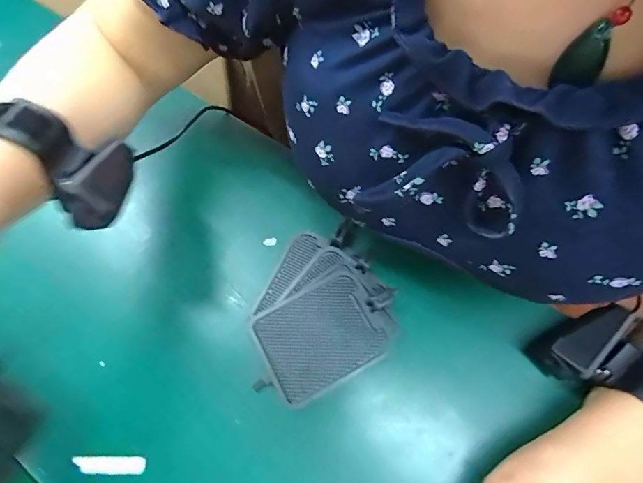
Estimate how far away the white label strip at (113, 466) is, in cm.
29.8
